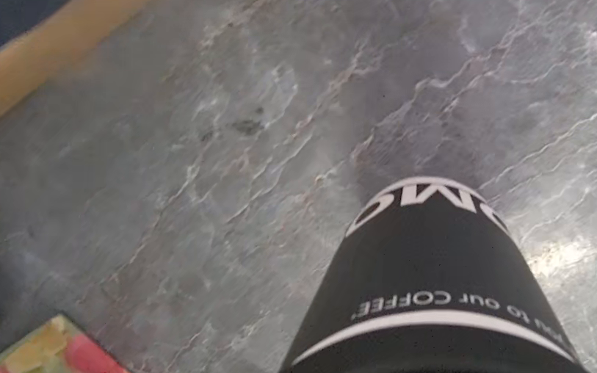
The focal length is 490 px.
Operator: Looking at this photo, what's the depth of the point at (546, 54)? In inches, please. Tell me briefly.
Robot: Looks like 6.8 in.
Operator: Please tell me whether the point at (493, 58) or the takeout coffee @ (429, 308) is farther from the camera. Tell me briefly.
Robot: The point at (493, 58) lies farther out.
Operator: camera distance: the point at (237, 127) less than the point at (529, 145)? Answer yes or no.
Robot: No
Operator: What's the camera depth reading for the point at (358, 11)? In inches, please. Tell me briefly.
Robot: It's 7.3 in away.
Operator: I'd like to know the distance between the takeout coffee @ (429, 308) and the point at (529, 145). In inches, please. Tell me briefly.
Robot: They're about 4.9 in apart.
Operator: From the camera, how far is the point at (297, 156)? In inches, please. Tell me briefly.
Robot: Maybe 8.3 in.
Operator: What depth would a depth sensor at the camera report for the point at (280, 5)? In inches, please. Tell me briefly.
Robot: That's 7.6 in.
